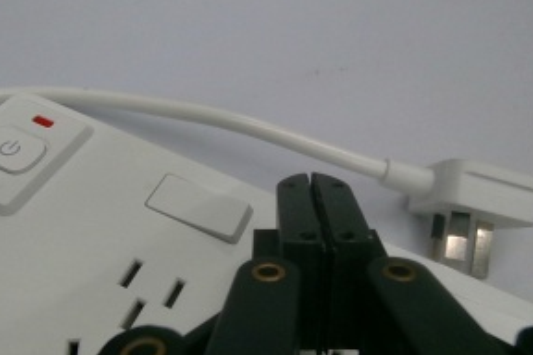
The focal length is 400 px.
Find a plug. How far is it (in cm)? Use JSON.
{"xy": [480, 198], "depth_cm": 13.1}
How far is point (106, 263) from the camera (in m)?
0.11
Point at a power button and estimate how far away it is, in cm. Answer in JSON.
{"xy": [10, 150], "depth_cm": 11.8}
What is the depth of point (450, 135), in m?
0.20
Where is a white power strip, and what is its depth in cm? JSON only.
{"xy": [36, 259], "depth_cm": 10.4}
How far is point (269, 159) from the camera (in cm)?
16.8
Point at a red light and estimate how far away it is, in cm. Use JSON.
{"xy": [41, 119], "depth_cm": 12.8}
